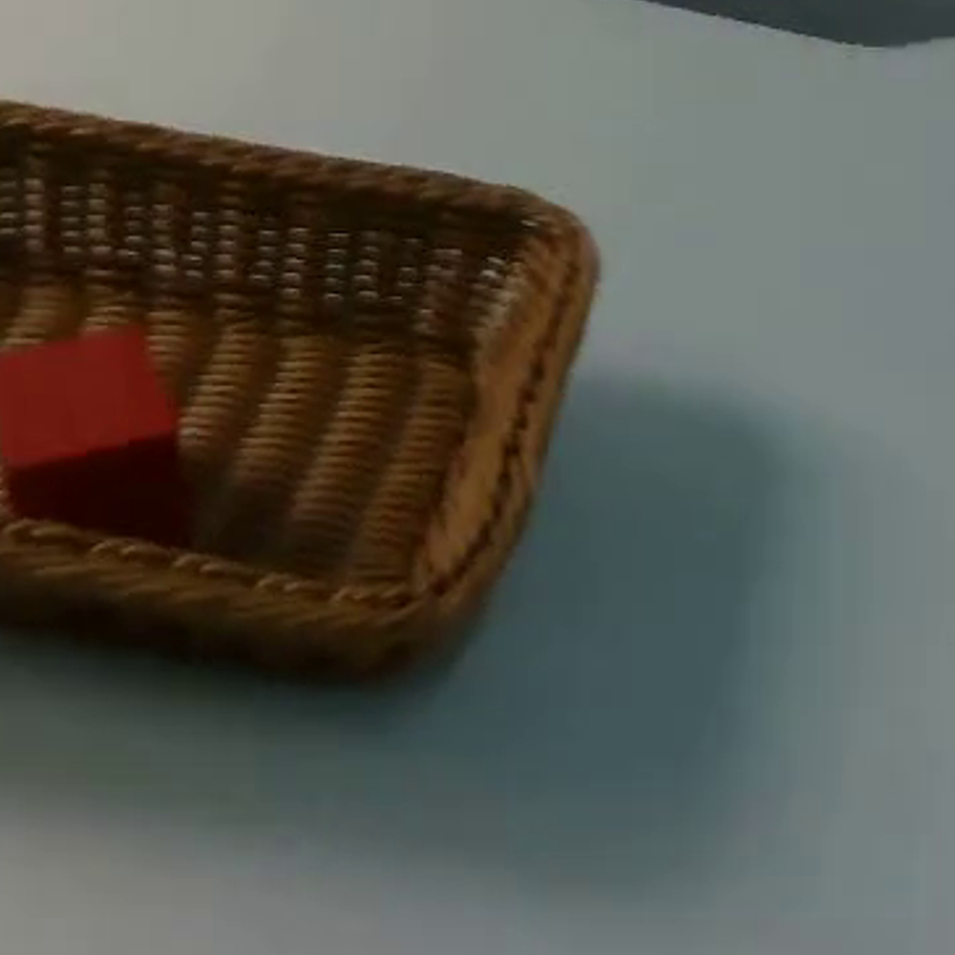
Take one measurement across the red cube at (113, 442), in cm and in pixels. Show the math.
True size ≈ 5.0 cm
Edge pixels: (3, 466), (177, 429)
Apparent size = √((177 − 3)² + (466 − 429)²) = 178 px
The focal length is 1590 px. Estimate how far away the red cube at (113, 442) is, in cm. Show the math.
Distance = focal length × true size ÷ apparent size = 1590 × 5.0 ÷ 178 = 44.7 cm
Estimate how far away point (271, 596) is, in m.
0.447
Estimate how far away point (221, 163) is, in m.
0.558
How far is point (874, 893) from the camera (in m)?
0.442
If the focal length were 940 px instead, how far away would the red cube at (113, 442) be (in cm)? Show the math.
Distance = focal length × true size ÷ apparent size = 940 × 5.0 ÷ 178 = 26.4 cm
